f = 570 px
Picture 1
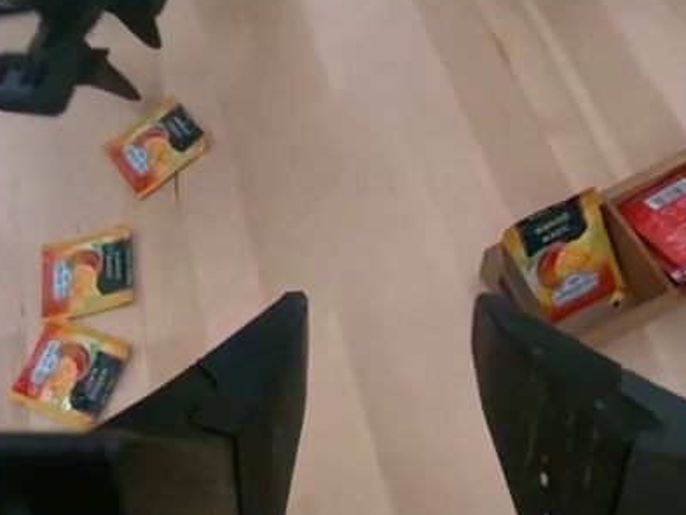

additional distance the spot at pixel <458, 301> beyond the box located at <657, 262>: 5.7 cm
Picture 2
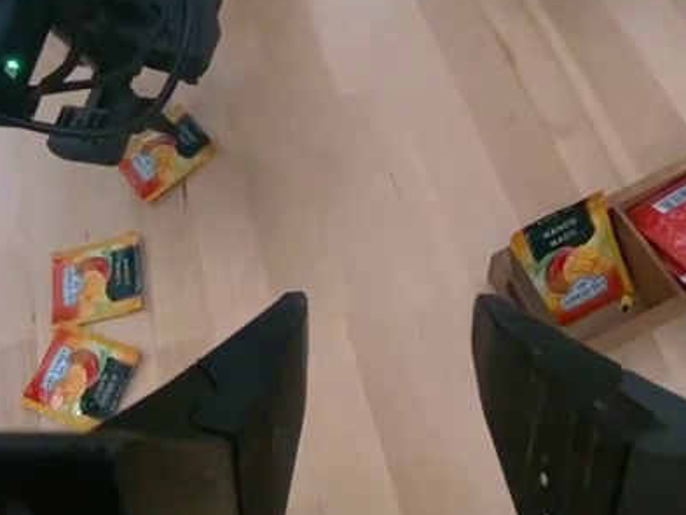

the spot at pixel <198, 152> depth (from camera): 47.3 cm
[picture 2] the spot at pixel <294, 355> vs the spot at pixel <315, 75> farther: the spot at pixel <315, 75>
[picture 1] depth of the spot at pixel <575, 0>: 46.2 cm
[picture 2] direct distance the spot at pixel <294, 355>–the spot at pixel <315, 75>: 42.7 cm
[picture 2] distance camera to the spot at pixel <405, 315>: 39.8 cm
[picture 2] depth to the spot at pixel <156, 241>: 45.3 cm
